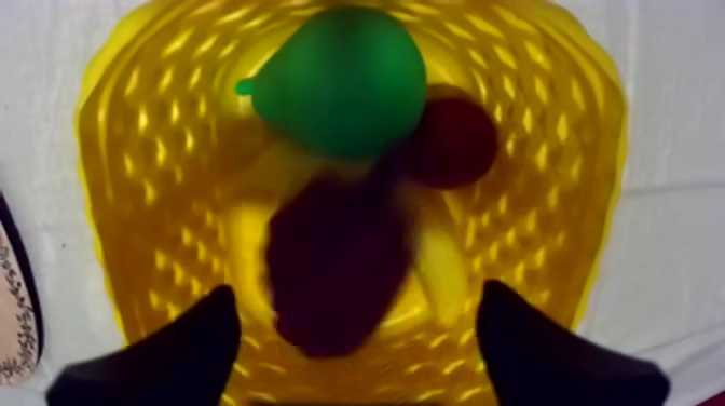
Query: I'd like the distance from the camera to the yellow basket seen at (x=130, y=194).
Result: roughly 0.131 meters
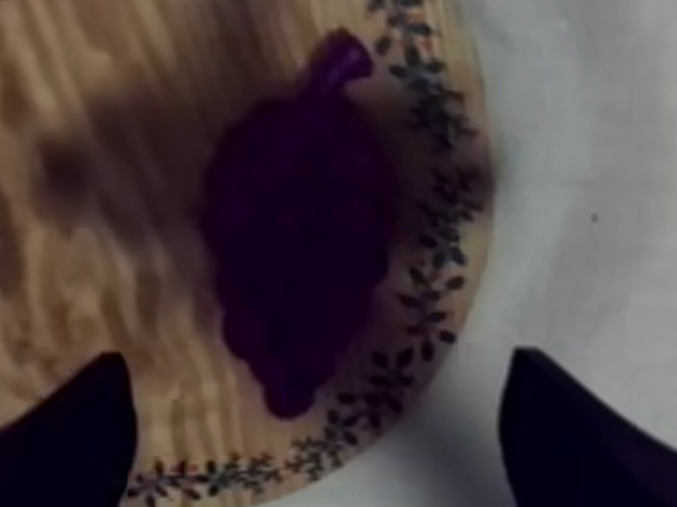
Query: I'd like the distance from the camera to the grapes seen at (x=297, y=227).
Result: roughly 0.213 meters
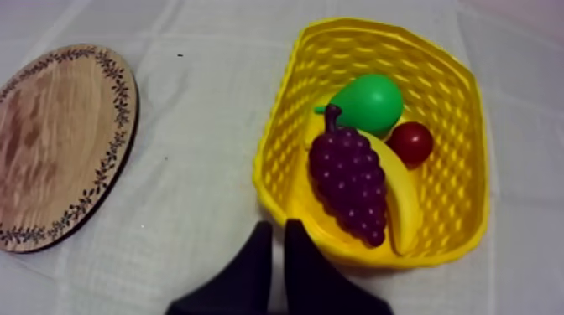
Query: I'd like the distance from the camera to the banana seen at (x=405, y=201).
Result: roughly 0.286 meters
